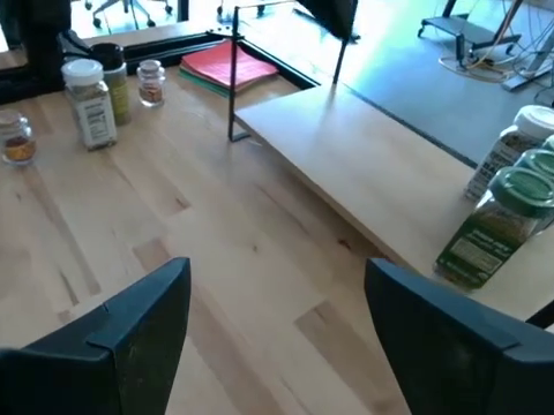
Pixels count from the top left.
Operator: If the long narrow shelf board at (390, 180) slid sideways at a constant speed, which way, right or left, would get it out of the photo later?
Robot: left
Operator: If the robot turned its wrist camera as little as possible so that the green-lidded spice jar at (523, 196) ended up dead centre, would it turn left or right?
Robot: right
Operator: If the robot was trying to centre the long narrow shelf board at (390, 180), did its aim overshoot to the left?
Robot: yes
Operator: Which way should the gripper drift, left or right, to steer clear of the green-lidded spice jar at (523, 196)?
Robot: left
